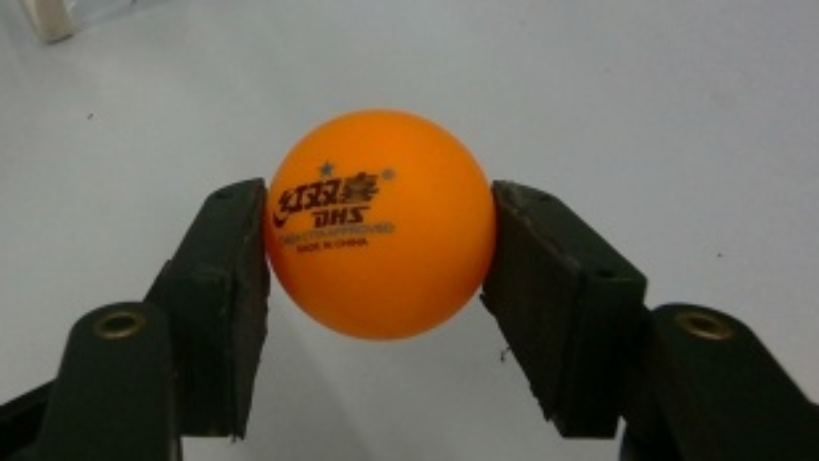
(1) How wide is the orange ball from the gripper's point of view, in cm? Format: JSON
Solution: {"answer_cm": 3.1}
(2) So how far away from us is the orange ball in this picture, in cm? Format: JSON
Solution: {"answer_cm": 6.9}
